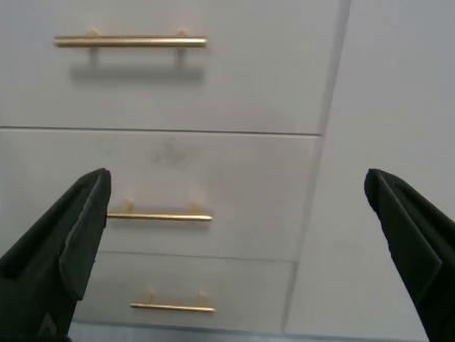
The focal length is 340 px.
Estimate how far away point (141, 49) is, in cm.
37.3
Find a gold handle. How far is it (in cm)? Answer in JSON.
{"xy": [151, 306], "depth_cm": 68.1}
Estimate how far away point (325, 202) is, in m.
0.516
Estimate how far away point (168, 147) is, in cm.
45.8
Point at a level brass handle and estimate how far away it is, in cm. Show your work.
Position in the image: (91, 40)
Edge pixels: (55, 39), (207, 40)
Span in the image = √((207 − 55)² + (40 − 39)²) = 152 px
Physical span ≈ 15.9 cm
Distance from the camera = focal length × physical span ÷ span in the image = 340 × 15.9 ÷ 152 = 35.6 cm
